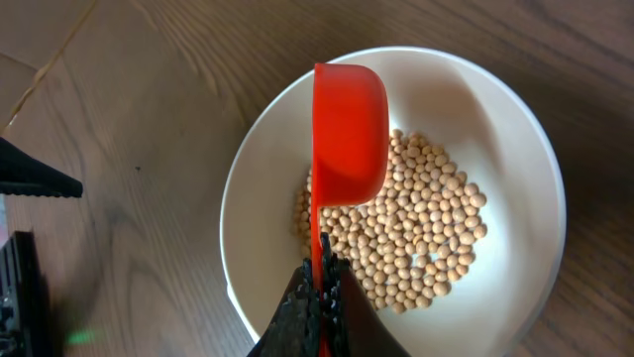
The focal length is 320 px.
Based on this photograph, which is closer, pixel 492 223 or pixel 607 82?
pixel 492 223

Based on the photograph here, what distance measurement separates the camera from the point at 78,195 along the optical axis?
223 mm

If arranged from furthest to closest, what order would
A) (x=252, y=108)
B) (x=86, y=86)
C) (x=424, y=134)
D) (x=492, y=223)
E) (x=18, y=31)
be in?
(x=18, y=31) > (x=86, y=86) > (x=252, y=108) > (x=424, y=134) > (x=492, y=223)

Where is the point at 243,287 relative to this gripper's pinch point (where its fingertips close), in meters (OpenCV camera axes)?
(-0.039, 0.026, 0.083)

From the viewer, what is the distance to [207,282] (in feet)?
1.033

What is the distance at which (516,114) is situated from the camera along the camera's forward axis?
0.433 ft

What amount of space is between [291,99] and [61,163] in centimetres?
53.1

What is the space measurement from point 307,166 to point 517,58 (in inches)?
6.89

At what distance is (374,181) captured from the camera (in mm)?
113

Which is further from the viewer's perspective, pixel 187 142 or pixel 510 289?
pixel 187 142

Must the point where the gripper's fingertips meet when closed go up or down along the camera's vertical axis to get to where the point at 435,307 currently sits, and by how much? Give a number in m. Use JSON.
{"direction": "down", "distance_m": 0.038}

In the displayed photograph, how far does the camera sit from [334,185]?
0.360 feet

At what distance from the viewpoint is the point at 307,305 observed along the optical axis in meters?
0.075

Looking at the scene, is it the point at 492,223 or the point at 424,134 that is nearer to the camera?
the point at 492,223

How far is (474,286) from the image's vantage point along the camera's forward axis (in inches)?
6.59

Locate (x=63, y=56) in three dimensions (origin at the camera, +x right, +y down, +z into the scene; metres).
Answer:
(-0.522, -0.252, 0.664)

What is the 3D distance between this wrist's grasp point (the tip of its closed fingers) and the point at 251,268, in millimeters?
103

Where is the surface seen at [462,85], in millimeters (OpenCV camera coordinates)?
(71, -43, 153)

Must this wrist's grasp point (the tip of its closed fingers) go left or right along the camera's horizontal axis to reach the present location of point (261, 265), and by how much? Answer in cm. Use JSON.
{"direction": "left", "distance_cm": 3.2}

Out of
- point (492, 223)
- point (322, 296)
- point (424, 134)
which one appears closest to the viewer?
point (322, 296)

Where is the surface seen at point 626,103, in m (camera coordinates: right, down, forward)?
(0.194, -0.045, 0.198)

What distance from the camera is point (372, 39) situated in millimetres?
302

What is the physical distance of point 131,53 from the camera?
1.729ft

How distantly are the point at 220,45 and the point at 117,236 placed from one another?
0.912 feet

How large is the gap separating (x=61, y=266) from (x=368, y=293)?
0.466 meters

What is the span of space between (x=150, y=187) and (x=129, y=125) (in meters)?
0.127

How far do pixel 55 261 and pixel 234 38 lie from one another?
0.406m
